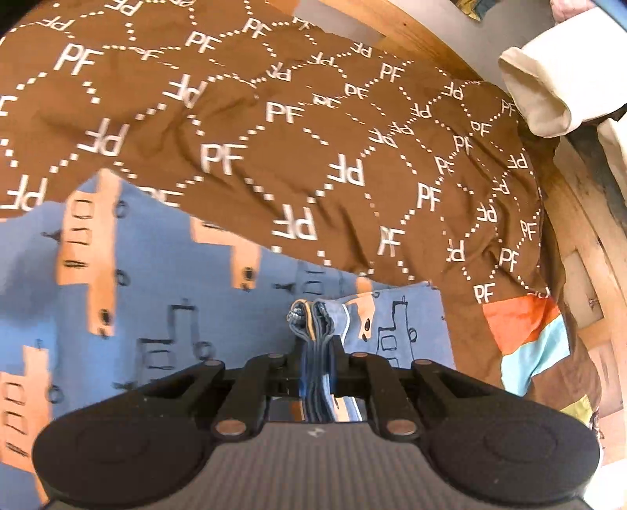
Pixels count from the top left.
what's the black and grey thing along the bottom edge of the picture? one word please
gripper
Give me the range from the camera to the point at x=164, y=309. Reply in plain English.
The camera depth at the point at x=164, y=309 is 0.148 m.
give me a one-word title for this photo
laundry
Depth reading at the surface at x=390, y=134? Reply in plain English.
The surface at x=390, y=134 lies at roughly 0.290 m from the camera.
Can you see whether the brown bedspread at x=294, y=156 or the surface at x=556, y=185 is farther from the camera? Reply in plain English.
Between the surface at x=556, y=185 and the brown bedspread at x=294, y=156, the one that lies farther from the camera is the surface at x=556, y=185.
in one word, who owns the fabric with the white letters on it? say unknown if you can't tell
unknown
